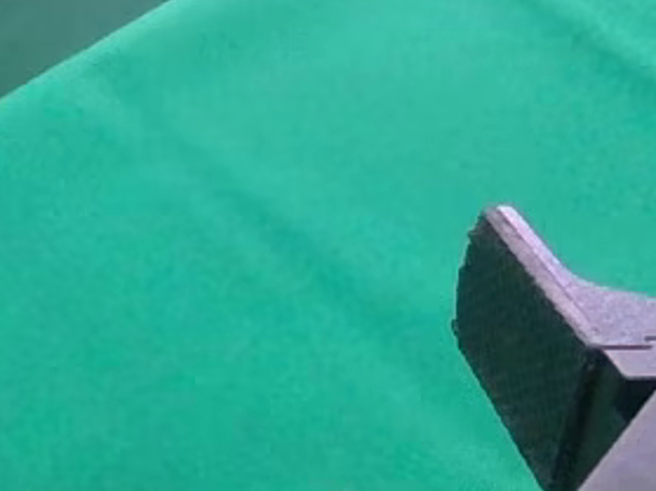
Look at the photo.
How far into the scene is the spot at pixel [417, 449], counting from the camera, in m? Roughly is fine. Depth: 0.56 meters.
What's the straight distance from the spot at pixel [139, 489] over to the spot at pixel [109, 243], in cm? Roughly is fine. Looks like 13 centimeters.
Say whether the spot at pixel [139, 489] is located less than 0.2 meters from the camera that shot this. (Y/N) N.
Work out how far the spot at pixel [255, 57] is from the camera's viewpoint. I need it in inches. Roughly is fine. I'd estimate 25 inches.
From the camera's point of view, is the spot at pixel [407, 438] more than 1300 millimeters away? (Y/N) N.
